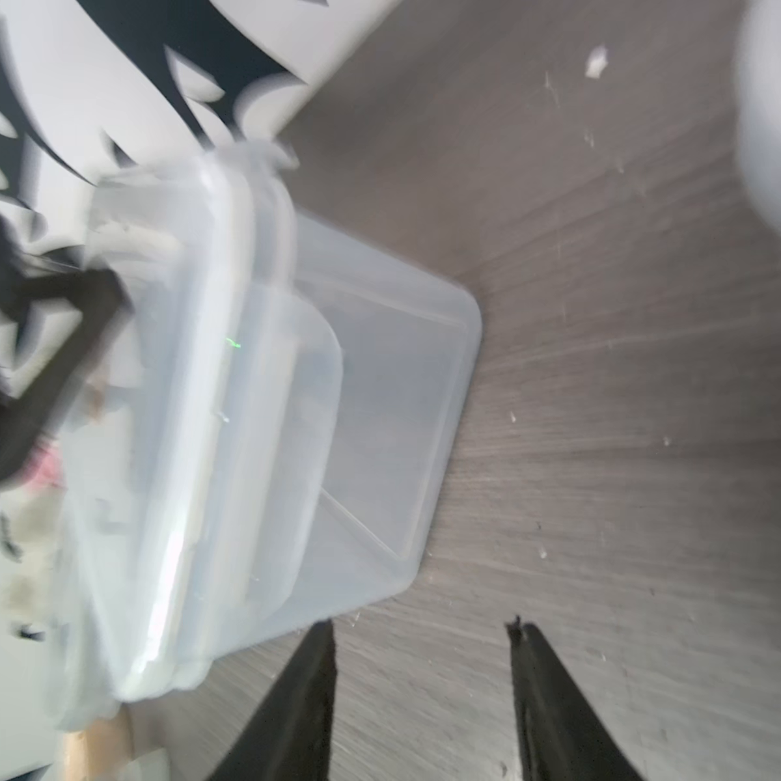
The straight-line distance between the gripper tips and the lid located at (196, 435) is 79 mm.
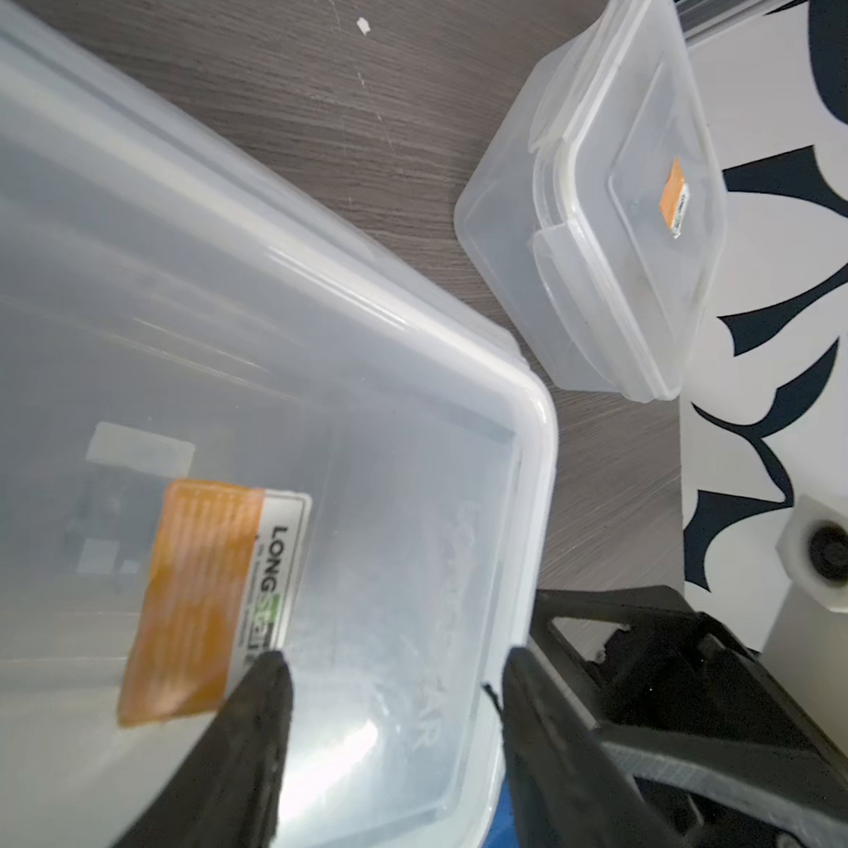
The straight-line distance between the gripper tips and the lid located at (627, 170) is 254 mm.
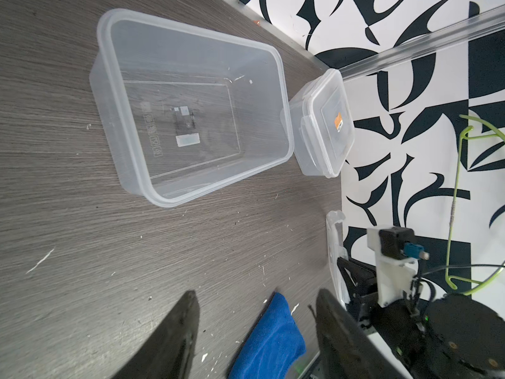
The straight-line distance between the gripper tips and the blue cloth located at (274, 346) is 391 mm.
